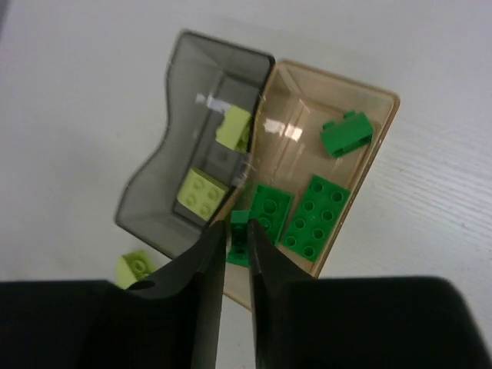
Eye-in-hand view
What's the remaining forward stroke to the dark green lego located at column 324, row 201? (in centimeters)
6.0 cm.
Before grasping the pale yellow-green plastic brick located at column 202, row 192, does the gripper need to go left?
Yes.
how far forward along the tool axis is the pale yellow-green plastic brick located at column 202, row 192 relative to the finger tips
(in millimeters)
85 mm.
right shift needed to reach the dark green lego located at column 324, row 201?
Yes.
